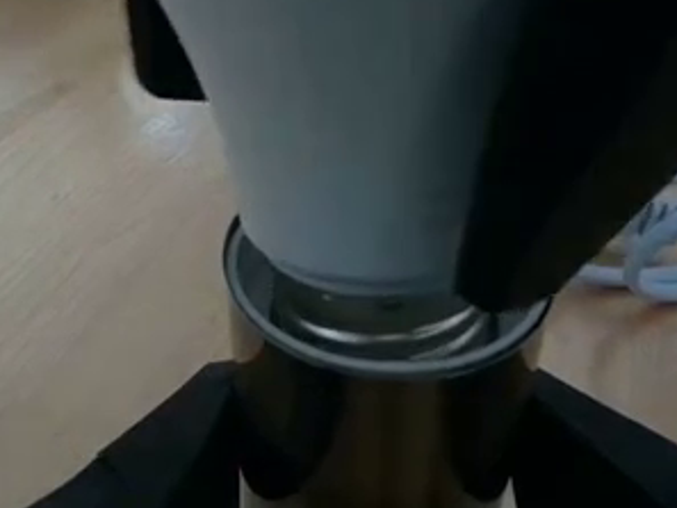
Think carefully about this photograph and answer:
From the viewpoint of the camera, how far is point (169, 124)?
269mm

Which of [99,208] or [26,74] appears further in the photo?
[26,74]

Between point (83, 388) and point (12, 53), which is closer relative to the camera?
point (83, 388)

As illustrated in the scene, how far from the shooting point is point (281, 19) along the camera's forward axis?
2.15 inches

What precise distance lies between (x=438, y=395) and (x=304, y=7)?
0.041 m

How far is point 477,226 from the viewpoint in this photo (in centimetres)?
6.4

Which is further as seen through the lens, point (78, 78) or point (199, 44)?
point (78, 78)

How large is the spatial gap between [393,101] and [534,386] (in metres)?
0.053

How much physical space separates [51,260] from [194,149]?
0.235 feet

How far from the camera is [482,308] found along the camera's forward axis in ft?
0.228

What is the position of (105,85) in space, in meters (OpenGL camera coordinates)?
(-0.094, 0.068, -0.295)

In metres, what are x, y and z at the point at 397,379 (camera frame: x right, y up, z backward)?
(0.006, -0.013, -0.074)

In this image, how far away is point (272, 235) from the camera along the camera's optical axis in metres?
0.074

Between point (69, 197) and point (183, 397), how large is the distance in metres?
0.155

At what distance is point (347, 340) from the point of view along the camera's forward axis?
7.4 cm

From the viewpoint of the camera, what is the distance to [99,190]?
0.232 m

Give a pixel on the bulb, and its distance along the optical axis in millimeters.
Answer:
(336, 64), 56 millimeters

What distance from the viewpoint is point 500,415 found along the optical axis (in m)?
0.085
